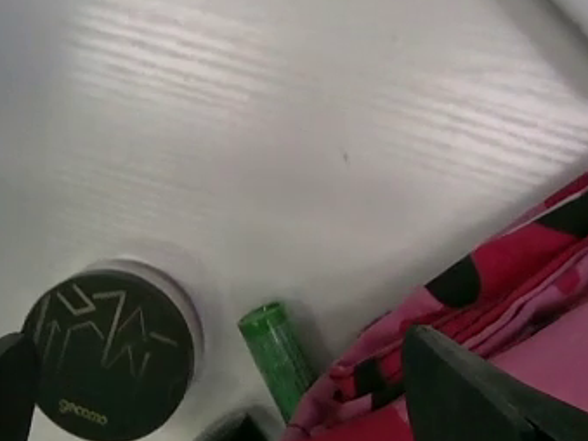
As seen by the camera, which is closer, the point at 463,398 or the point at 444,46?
the point at 463,398

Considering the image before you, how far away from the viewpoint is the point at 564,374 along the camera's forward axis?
0.669ft

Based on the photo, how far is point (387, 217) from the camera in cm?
24.2

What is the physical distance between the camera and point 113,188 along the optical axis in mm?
245

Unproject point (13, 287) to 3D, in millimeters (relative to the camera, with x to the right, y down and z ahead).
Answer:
(-107, 25, 252)

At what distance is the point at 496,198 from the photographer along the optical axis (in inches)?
9.42

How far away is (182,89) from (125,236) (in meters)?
0.057

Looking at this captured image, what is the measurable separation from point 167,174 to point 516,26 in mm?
126

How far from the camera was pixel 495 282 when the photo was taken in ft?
0.728

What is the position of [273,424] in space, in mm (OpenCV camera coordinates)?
(-8, 77, 255)

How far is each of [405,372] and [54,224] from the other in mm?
152

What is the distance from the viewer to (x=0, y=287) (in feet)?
0.829

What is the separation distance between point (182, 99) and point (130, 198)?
4.0 centimetres

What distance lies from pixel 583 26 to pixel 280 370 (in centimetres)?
14.2

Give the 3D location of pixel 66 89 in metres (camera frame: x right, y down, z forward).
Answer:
(-0.081, -0.046, 0.240)

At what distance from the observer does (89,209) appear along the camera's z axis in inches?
9.71

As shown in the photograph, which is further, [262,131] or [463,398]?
[262,131]

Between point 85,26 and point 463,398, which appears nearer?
point 463,398

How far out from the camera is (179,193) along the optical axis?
24.4cm

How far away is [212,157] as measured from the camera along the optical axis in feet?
0.793
